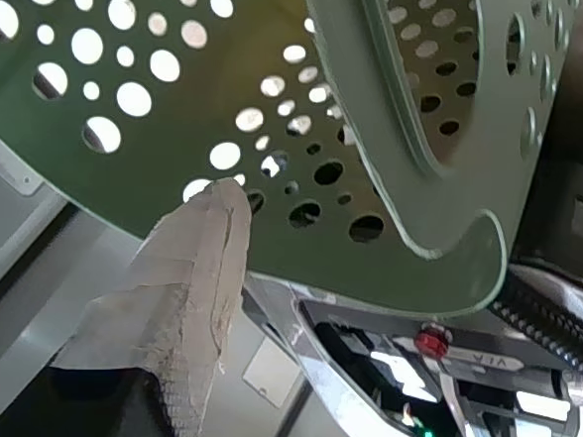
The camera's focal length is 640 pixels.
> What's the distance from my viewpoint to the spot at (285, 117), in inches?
Estimated at 16.6 inches.
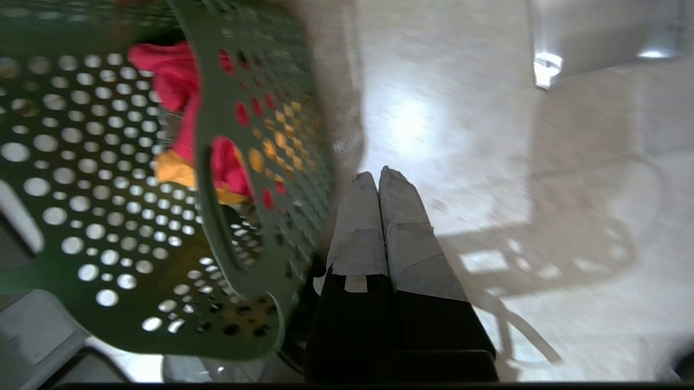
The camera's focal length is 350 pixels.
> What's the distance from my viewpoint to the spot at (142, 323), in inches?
Estimated at 17.7 inches.
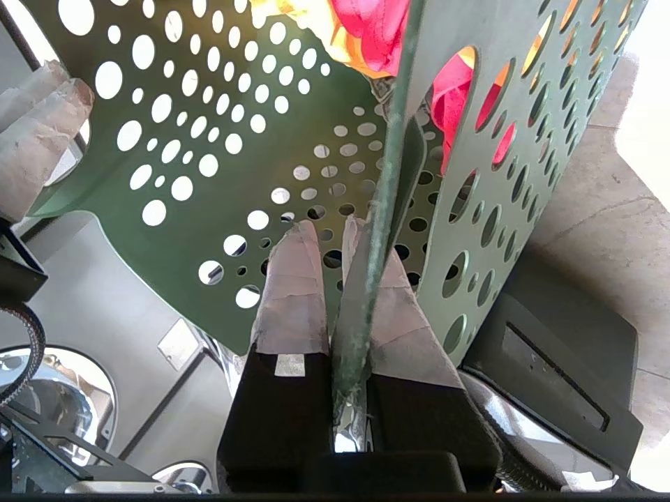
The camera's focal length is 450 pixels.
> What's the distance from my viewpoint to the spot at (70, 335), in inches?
Estimated at 40.9 inches.
